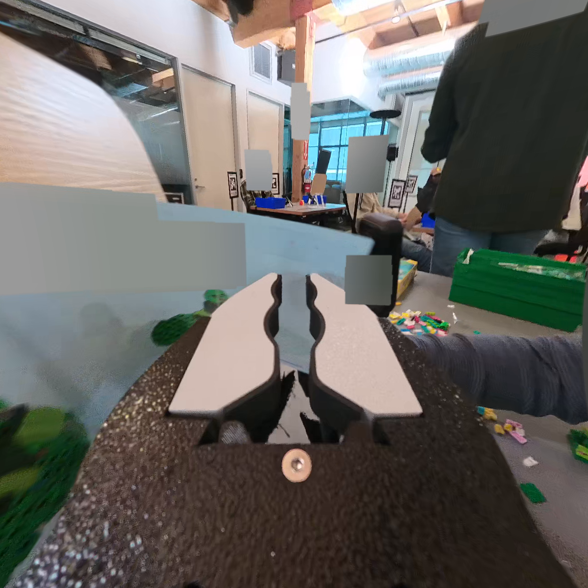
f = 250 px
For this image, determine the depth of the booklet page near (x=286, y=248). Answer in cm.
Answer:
around 14.6 centimeters
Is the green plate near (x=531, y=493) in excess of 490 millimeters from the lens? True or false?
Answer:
false
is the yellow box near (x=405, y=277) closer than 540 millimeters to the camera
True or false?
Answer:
false
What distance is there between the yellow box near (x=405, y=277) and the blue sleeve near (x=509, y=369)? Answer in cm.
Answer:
around 50.5 centimeters
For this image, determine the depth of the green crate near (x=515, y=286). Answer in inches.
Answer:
around 24.7 inches
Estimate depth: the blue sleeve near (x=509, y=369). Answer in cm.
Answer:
around 27.5 centimeters
